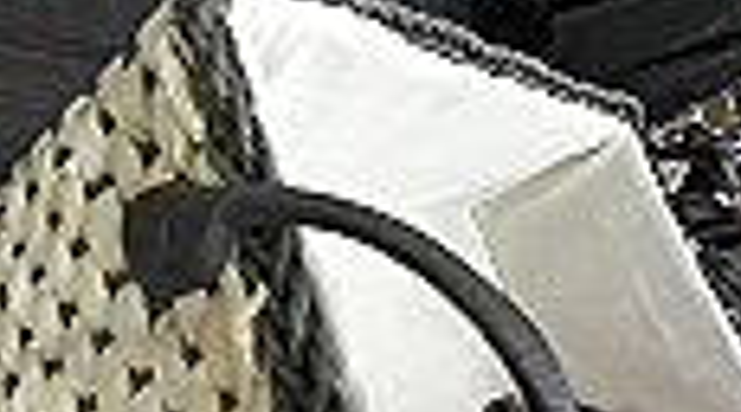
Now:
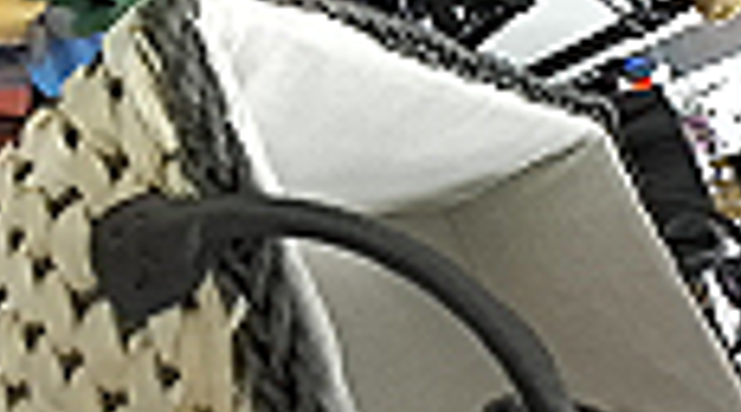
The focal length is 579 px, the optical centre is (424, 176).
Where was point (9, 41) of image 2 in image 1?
out of view
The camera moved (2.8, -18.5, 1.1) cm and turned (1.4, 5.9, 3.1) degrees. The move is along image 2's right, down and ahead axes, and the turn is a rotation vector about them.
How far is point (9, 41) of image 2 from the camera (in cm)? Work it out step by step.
Same point in image 1: out of view, so can't triangulate
Depth: about 40.4 cm
